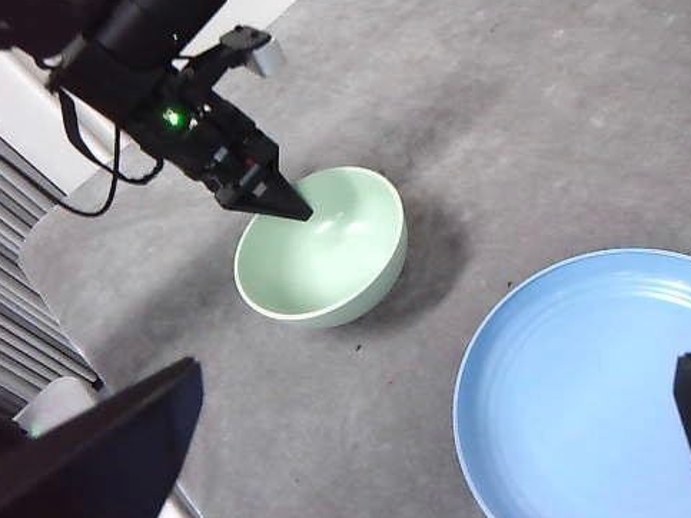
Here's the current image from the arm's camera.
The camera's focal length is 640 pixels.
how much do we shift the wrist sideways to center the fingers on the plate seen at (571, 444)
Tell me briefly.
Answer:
7.8 cm to the right, approximately.
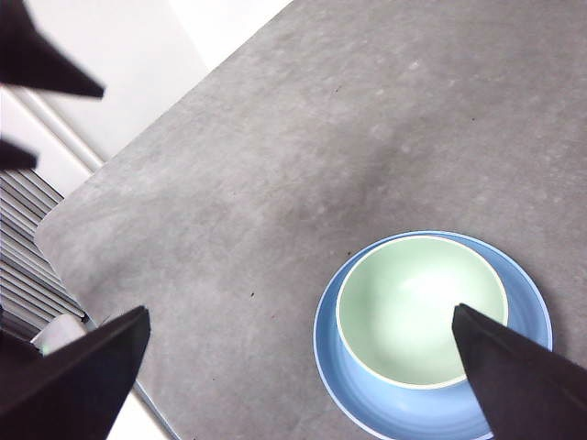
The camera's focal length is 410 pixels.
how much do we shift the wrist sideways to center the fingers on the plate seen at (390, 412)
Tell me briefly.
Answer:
7.4 cm to the right, approximately.
